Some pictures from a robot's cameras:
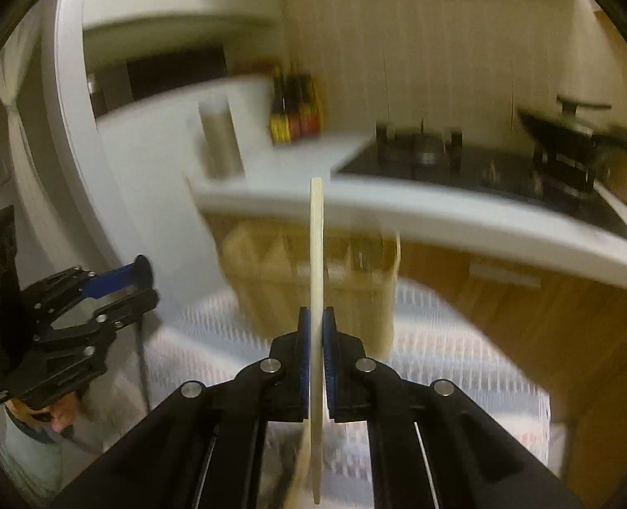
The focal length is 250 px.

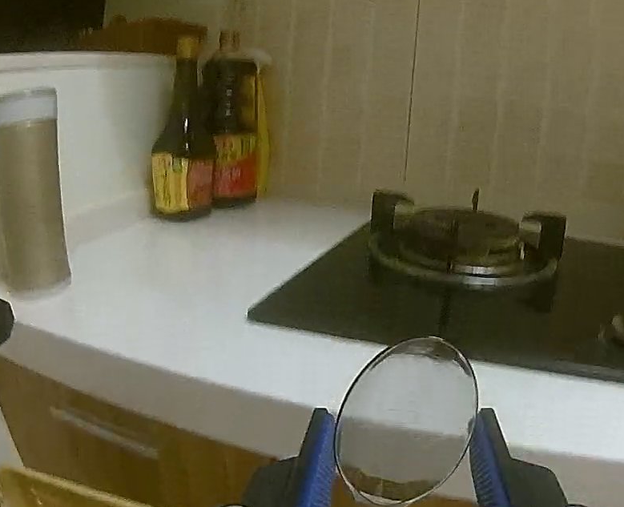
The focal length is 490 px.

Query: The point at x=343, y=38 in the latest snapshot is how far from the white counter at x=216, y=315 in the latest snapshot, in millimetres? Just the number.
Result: 583
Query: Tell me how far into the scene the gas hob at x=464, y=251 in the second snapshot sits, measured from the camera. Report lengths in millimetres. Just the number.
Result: 494
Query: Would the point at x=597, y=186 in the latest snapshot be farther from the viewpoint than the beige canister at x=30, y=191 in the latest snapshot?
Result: yep
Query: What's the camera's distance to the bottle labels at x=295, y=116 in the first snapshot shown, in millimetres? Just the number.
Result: 714
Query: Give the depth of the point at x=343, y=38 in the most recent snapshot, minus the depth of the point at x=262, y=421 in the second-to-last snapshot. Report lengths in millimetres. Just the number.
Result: 730
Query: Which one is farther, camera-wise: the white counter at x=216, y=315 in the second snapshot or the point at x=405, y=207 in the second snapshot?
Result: point at x=405, y=207 in the second snapshot
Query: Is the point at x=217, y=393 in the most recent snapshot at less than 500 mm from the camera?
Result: yep
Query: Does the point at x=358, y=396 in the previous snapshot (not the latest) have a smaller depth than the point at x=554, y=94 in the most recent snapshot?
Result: yep
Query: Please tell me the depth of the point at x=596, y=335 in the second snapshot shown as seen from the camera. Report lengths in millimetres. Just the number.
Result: 349
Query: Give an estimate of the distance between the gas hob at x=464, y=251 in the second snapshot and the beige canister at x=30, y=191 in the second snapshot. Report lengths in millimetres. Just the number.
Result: 442
